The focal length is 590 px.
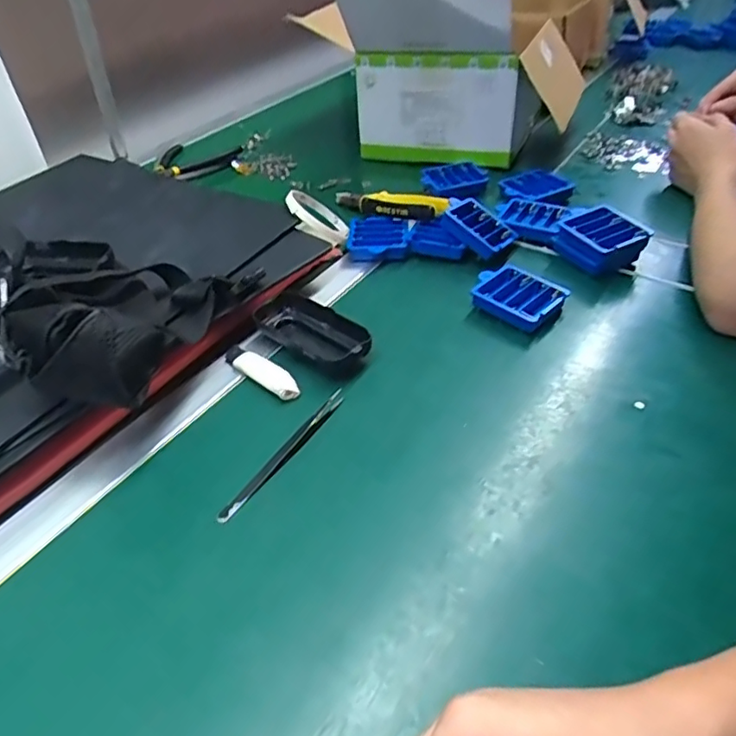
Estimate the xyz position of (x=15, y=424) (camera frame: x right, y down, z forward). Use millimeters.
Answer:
(-237, 38, 399)

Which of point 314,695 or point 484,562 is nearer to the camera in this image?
point 314,695

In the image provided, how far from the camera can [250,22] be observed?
160.5cm

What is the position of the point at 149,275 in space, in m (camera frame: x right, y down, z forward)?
(-0.189, -0.080, 0.510)

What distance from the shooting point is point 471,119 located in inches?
29.50

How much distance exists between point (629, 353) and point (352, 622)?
1.021 ft

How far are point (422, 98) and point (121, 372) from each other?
0.523 metres

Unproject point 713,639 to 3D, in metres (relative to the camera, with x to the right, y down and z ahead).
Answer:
(0.188, 0.148, 0.323)

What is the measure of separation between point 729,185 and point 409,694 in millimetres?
521

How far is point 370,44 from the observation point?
2.268ft

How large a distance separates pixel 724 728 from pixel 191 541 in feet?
0.986

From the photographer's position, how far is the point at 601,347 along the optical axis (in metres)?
0.494

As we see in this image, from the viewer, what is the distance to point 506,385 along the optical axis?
0.479 m

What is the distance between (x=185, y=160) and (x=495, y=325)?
584 millimetres

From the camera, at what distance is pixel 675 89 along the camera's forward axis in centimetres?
75.5

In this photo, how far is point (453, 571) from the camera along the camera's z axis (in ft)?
1.189

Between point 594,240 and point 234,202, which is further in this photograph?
point 234,202

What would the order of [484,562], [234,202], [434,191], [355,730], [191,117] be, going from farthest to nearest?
[191,117], [434,191], [234,202], [484,562], [355,730]

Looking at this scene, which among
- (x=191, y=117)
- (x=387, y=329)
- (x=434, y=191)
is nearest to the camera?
(x=387, y=329)

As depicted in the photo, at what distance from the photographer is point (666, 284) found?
546 mm

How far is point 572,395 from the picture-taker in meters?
0.462

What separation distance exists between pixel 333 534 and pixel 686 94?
2.266 feet
